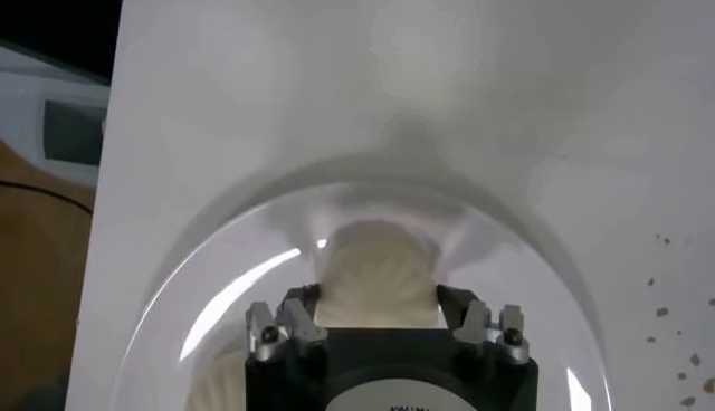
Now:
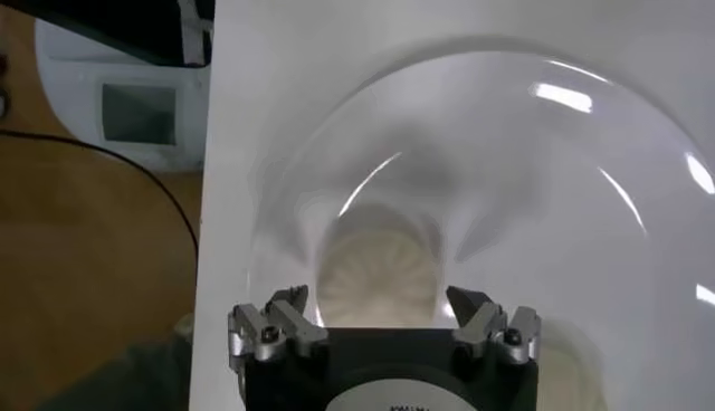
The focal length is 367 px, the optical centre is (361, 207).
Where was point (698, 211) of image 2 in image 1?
[575, 348]
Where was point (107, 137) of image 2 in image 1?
[47, 156]
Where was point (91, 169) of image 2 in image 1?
[35, 180]
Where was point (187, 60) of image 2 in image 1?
hidden
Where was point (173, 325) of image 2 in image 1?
hidden
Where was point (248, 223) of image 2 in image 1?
[129, 328]
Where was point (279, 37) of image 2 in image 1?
[175, 135]
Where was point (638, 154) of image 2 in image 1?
[522, 289]
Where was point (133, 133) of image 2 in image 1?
[76, 154]
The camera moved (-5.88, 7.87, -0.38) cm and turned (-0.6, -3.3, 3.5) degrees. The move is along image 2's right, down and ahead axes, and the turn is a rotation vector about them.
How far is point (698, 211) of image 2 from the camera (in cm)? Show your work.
Match in image 1: (575, 348)
Lens distortion: small
Corrected for the turn = (575, 348) rotated by (0.6, 3.3, -3.5) degrees = (612, 334)
Disparity in y = 334 - 211 = 123 px
Pixels from centre = 334 - 207 = 127 px
Depth = (focal length * move down - pixels from centre * move ahead) / disparity = (367 * 7.87 - 127 * (-0.38)) / 123 = (2888.29 - (-48.26)) / 123 = 2936.55 / 123 = 23.9 cm
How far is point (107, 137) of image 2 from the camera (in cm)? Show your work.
Match in image 1: (47, 156)
Lens distortion: small
Corrected for the turn = (47, 156) rotated by (0.6, 3.3, -3.5) degrees = (79, 172)
Disparity in y = 172 - 137 = 35 px
Pixels from centre = 172 - 207 = -35 px
Depth = (focal length * move down - pixels from centre * move ahead) / disparity = (367 * 7.87 - (-35) * (-0.38)) / 35 = (2888.29 - 13.3) / 35 = 2874.99 / 35 = 82.1 cm
